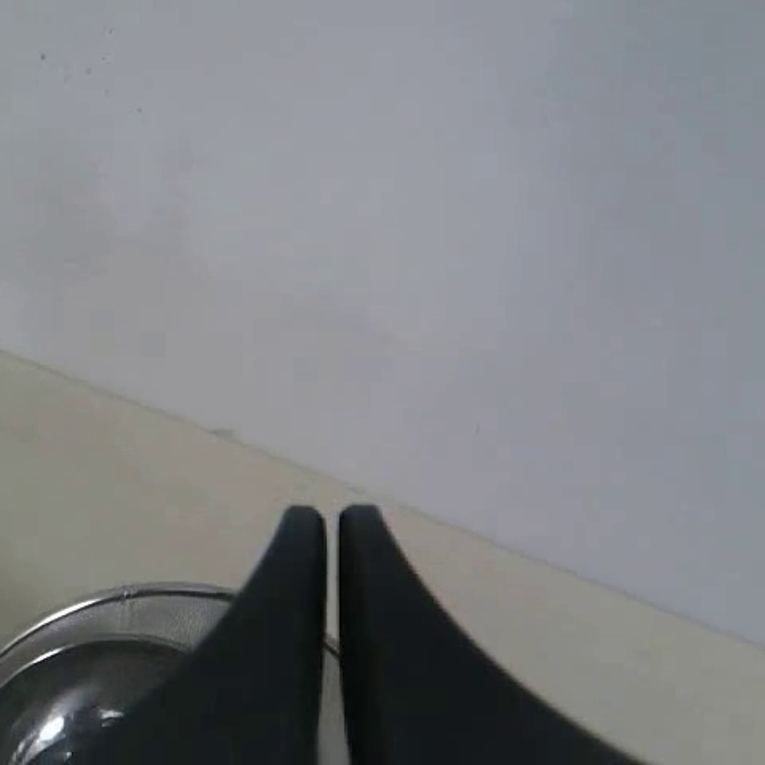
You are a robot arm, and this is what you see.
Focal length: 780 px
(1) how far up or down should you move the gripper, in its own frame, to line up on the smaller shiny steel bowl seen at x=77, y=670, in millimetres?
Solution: 188mm down
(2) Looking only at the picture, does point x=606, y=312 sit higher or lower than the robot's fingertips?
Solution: higher
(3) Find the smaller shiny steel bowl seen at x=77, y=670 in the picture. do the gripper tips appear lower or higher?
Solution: higher
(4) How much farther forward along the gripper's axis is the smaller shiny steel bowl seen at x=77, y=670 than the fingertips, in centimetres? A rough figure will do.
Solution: 18cm
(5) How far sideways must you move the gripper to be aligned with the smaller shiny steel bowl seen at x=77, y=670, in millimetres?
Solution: 118mm left
